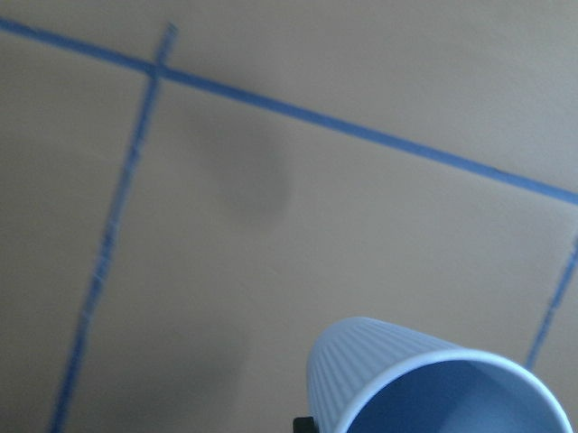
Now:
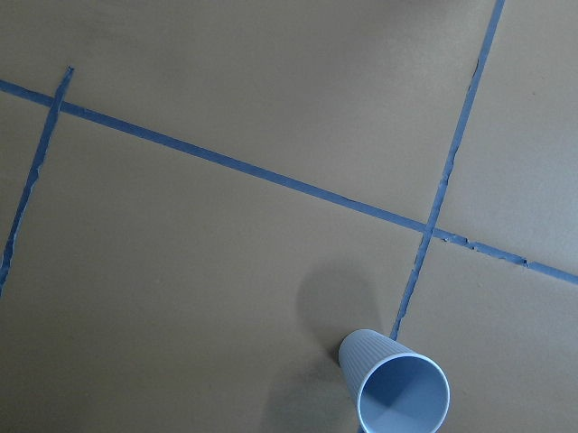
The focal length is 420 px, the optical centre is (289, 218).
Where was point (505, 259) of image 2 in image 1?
out of view
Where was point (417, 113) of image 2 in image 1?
out of view
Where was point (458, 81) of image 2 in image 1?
out of view
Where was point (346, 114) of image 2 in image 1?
out of view
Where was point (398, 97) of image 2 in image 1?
out of view
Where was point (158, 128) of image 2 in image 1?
out of view
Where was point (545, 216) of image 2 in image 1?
out of view
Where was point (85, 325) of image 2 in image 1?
out of view
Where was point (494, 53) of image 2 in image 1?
out of view
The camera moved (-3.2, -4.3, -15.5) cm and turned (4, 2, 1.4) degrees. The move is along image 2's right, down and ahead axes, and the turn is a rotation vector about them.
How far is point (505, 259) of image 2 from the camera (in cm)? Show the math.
Same point in image 1: out of view, so can't triangulate
Estimated depth ≈ 48.3 cm
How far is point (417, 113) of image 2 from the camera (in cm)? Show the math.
Same point in image 1: out of view, so can't triangulate
Estimated depth ≈ 45.6 cm
